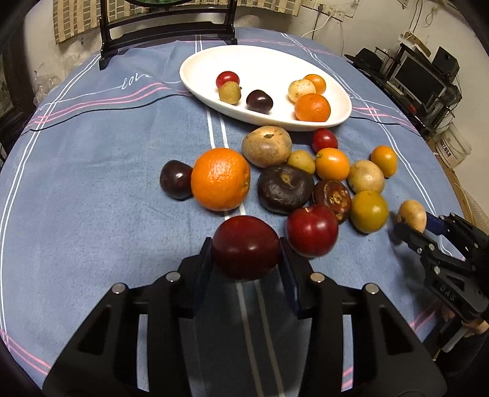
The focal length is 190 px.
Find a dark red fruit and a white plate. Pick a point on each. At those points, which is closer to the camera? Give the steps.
Dark red fruit: at (245, 244), depth ~ 9.5 cm
White plate: at (269, 71), depth ~ 28.5 cm
Comparison: 9.5 < 28.5
Closer: dark red fruit
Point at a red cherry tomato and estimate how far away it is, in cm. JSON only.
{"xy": [226, 76], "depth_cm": 20.2}
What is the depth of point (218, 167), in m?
0.12
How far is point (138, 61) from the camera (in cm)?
27.3
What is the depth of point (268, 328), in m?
0.10
